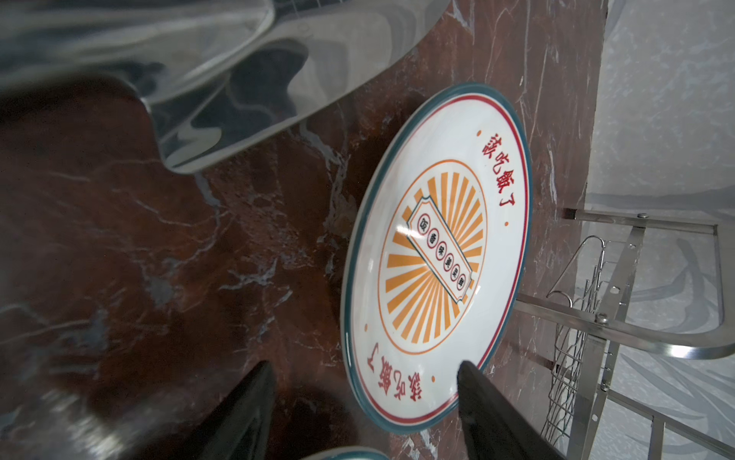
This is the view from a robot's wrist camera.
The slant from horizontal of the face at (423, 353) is 9°.
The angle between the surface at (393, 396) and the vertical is 56°.
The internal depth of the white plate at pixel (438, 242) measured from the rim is 0.019m.
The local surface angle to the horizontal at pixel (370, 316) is 24°.
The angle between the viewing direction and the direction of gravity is 42°.
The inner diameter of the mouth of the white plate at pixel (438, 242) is 0.190m.
